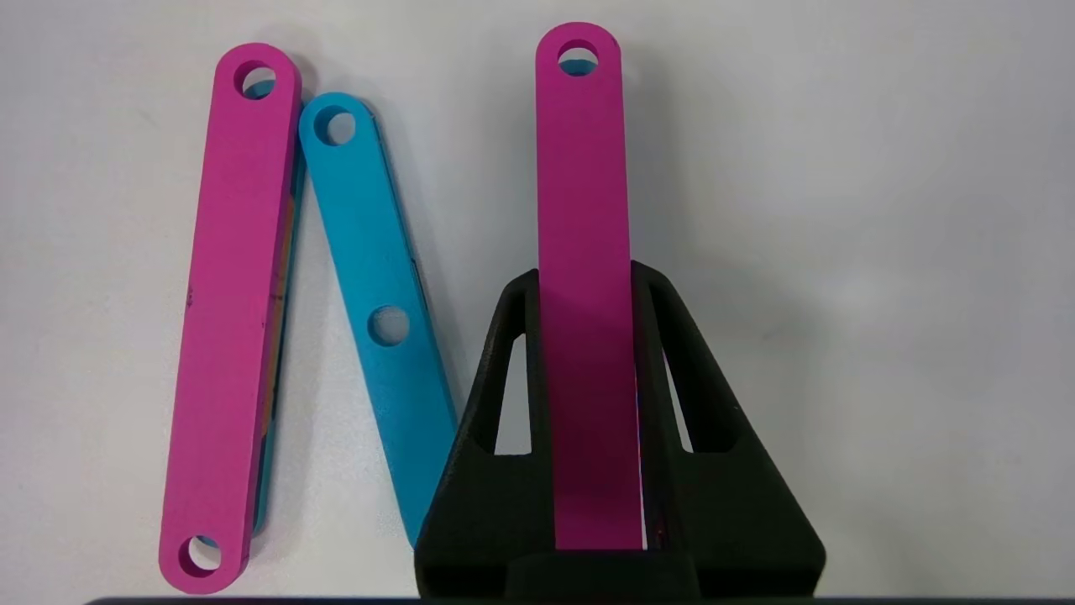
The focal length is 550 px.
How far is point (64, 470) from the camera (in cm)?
13.3
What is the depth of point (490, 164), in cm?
13.9
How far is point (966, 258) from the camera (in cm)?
14.2
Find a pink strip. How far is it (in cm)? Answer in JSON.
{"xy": [584, 238], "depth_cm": 12.0}
